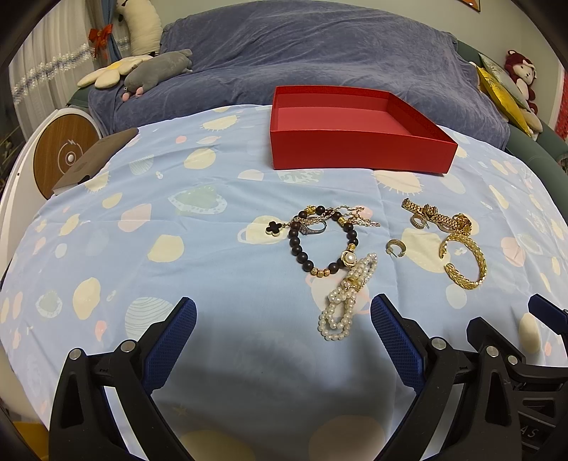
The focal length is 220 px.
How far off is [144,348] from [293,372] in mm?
86

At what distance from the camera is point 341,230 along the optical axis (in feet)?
0.602

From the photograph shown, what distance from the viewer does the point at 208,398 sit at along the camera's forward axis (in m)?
0.102

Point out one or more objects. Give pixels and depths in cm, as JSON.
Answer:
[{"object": "red box", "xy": [355, 156], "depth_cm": 22.7}]

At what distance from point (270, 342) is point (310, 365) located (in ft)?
0.096

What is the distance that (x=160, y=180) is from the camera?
24.2cm

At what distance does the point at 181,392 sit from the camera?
103 millimetres

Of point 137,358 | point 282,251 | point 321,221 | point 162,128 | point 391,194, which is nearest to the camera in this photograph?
point 137,358

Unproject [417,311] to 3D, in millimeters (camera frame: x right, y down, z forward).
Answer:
(96, 54, 133)

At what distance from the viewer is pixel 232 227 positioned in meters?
0.188

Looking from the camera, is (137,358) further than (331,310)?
No

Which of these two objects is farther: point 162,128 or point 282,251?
point 162,128

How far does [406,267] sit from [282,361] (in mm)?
118

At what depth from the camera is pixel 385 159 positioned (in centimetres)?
22.6

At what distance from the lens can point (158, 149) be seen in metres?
0.303

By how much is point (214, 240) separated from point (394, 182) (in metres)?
0.202

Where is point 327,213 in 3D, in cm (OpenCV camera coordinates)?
(3.8, -2.2, 19.4)

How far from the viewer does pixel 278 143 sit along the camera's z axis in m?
0.221
